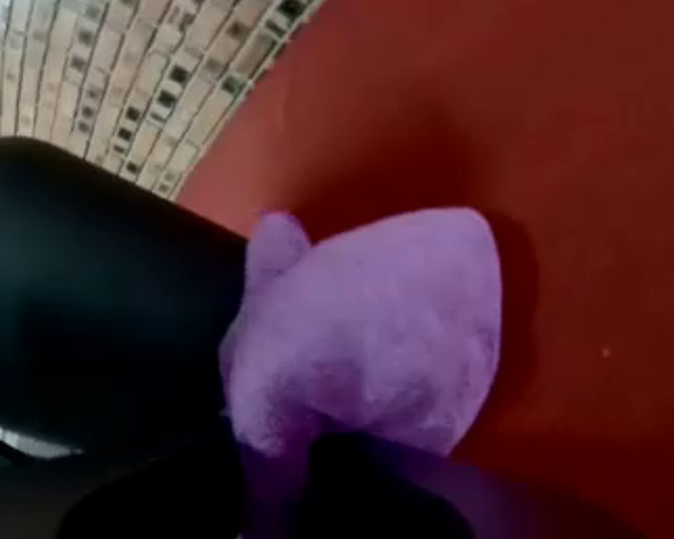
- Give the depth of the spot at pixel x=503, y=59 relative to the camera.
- Approx. 0.125 m
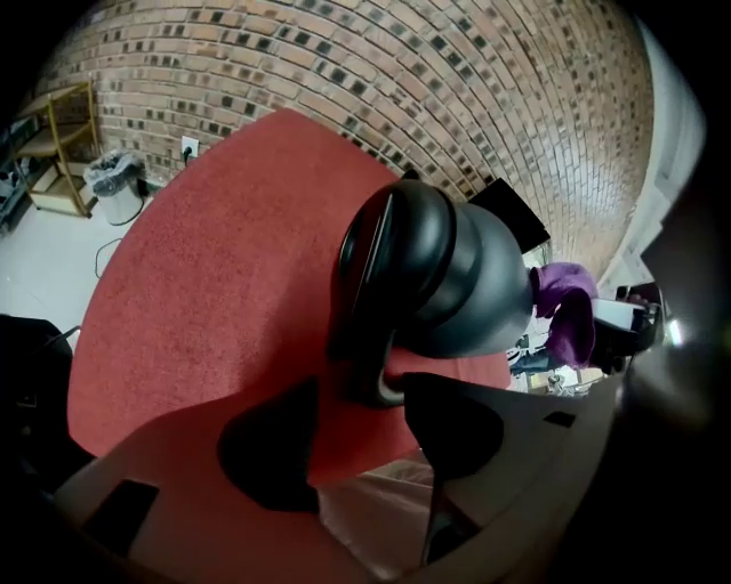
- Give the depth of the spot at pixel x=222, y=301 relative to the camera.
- Approx. 0.096 m
